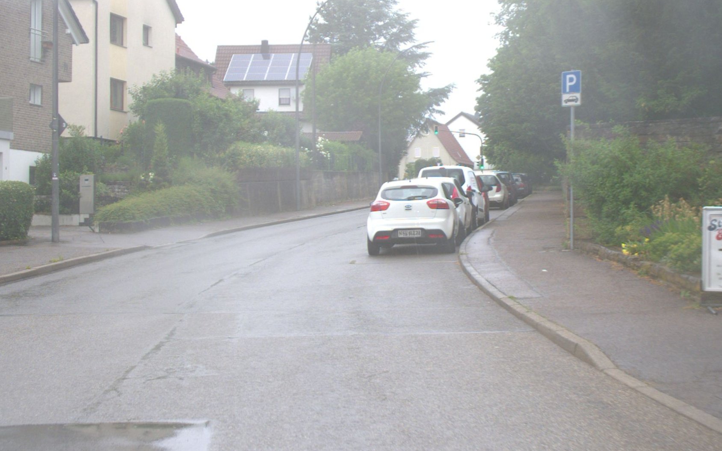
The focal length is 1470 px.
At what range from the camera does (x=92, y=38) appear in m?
53.1

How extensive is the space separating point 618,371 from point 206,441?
12.8 feet

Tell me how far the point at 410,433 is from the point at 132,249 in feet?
76.7

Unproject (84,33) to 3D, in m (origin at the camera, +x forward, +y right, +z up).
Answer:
(52.70, -9.93, 6.85)

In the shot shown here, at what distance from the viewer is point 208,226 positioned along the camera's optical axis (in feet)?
138

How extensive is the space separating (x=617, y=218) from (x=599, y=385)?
13451 millimetres

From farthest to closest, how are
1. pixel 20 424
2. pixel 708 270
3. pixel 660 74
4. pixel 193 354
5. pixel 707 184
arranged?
pixel 660 74 → pixel 707 184 → pixel 708 270 → pixel 193 354 → pixel 20 424

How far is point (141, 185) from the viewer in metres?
51.7

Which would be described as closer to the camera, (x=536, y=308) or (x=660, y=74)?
(x=536, y=308)

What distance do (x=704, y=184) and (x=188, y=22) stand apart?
4887cm

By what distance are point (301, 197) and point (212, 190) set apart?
15.2 metres

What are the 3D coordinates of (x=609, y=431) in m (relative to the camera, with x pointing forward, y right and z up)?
(8.92, 1.51, -1.24)

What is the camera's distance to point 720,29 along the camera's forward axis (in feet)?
90.0

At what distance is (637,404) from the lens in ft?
32.8

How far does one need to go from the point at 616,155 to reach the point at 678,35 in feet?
17.5

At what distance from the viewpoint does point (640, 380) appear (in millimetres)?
10893

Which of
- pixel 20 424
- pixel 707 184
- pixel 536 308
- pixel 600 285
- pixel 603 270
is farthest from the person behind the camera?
pixel 707 184

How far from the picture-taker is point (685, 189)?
23.4 meters

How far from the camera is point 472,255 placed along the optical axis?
25.9 meters

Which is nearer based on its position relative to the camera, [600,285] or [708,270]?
[708,270]

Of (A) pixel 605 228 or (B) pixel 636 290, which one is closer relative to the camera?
(B) pixel 636 290

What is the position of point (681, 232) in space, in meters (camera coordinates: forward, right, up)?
(19.92, 4.36, -0.09)

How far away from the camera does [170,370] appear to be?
12.3 meters
